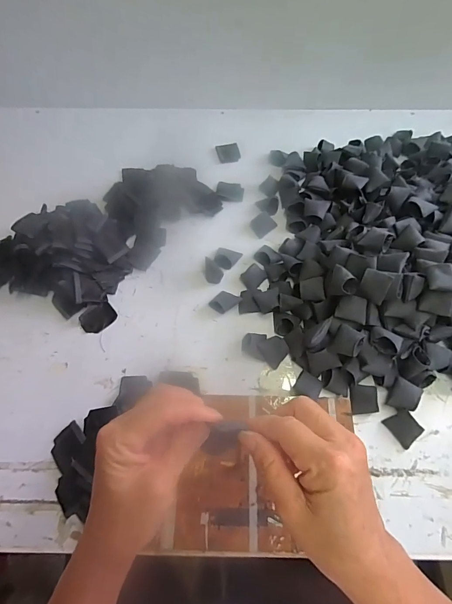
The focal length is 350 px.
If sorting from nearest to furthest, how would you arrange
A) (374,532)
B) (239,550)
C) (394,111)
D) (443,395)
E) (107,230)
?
(374,532)
(239,550)
(443,395)
(107,230)
(394,111)

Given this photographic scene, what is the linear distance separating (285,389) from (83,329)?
12.74 inches

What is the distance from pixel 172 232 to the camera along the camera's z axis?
643 mm

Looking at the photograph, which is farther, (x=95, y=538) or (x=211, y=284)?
(x=211, y=284)

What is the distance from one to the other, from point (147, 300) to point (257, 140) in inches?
17.73

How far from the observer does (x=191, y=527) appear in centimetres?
41.4

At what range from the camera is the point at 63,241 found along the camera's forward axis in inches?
21.53

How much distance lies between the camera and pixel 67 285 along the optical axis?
547 mm

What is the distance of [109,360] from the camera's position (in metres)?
0.527

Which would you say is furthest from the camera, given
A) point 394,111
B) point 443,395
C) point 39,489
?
point 394,111

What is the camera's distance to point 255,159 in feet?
2.429

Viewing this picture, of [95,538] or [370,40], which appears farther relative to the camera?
[370,40]

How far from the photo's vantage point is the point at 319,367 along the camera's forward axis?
1.618 ft

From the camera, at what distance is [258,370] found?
51.6 cm

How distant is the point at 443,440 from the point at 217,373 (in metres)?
0.318

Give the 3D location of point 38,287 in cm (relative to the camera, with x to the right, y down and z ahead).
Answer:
(-30.7, -2.3, 57.2)

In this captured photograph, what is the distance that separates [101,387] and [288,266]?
34.2 centimetres

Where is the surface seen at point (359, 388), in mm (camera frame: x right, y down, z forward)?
(188, 122, 494)

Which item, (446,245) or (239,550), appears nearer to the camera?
(239,550)

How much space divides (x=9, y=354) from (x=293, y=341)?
0.430 metres

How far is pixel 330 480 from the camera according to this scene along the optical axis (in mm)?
197

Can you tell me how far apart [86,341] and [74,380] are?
2.45 inches

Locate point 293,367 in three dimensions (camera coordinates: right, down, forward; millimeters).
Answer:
(100, 98, 519)
